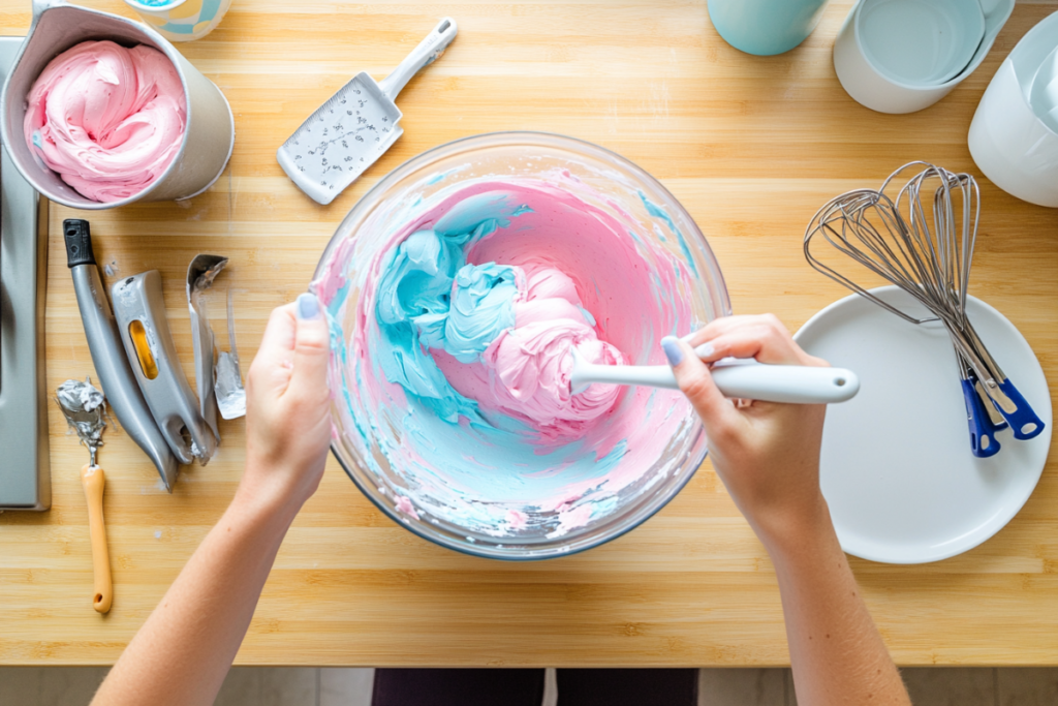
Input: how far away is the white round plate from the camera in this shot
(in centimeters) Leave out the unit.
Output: 61.3
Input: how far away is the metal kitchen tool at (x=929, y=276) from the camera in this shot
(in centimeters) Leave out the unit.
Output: 61.7
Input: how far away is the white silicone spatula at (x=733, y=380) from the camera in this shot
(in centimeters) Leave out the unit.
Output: 46.0
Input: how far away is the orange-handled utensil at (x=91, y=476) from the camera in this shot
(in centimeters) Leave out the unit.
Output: 60.4
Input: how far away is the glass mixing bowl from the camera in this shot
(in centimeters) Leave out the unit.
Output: 58.8
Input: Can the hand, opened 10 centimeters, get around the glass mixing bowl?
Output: No.
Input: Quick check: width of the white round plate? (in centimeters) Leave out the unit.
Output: 21.2
